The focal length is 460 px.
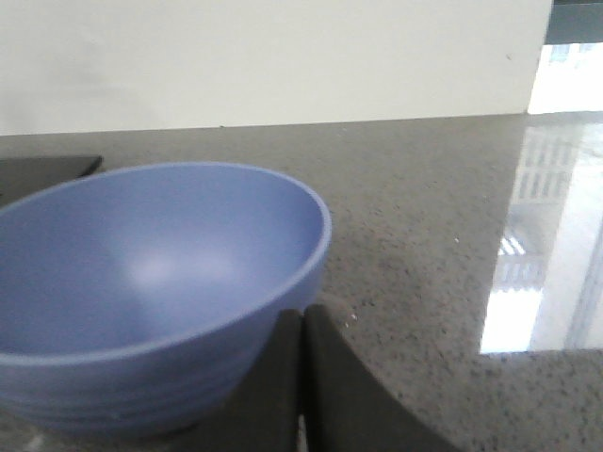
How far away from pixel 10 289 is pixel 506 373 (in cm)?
22.0

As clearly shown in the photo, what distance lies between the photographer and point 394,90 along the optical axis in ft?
1.793

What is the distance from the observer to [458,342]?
0.736 feet

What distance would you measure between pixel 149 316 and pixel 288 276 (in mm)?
76

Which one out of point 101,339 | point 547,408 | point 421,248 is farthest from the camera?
point 421,248

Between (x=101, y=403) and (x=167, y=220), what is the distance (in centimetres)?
13.5

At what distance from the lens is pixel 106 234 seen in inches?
9.58

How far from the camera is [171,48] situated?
51.5 centimetres

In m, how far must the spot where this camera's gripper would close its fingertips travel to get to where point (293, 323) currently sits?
0.017

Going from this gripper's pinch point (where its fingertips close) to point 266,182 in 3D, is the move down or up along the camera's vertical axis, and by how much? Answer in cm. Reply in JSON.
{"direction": "up", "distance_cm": 4.9}

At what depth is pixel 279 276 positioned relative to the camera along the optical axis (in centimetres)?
22.7

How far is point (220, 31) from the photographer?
51.0cm

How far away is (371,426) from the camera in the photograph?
0.066 m

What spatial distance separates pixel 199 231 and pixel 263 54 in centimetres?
32.9

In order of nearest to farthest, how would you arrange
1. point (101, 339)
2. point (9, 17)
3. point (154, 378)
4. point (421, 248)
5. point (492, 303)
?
point (154, 378), point (101, 339), point (492, 303), point (421, 248), point (9, 17)

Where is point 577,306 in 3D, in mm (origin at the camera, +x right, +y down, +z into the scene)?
(143, 48, 246)

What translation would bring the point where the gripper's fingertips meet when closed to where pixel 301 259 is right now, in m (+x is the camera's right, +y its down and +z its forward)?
(-0.003, -0.012, 0.094)

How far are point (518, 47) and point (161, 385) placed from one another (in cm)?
53.4

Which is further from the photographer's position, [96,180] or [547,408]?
[96,180]

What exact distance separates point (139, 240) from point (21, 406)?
0.412ft

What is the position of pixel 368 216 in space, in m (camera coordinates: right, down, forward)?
(0.047, 0.000, 0.343)

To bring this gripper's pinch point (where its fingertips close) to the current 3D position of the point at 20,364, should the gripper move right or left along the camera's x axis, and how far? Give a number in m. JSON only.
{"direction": "left", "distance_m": 0.075}

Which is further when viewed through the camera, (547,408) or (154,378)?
(547,408)

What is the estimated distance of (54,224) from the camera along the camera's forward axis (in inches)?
8.82

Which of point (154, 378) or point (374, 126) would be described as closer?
point (154, 378)

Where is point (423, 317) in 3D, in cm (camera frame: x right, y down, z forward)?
(6.2, 5.3, 24.1)

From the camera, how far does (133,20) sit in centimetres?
50.1
